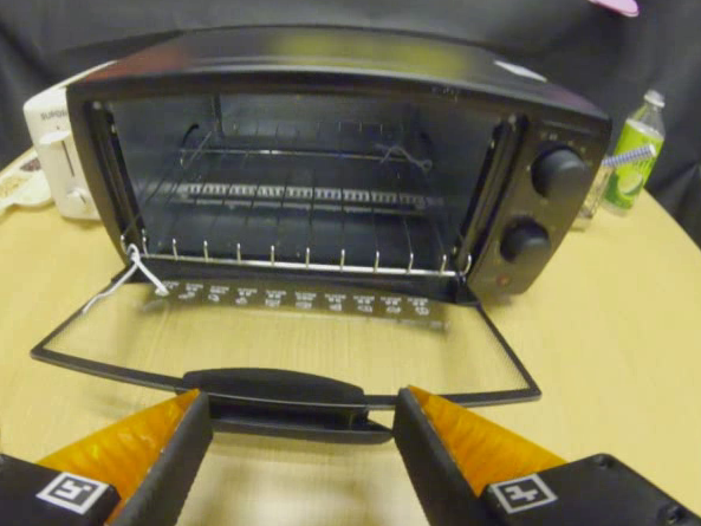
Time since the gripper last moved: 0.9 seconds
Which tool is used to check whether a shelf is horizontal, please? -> A spirit level
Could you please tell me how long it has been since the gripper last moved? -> It has been 0.9 seconds since the gripper last moved.
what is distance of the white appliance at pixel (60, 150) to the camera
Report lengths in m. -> 0.261
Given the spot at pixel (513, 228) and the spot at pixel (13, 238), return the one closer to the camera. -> spot at pixel (513, 228)
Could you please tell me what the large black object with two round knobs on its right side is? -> A toaster oven
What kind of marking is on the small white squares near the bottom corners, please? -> Black-and-white square tag patterns
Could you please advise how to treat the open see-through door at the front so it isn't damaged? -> Lift it gently by its handle
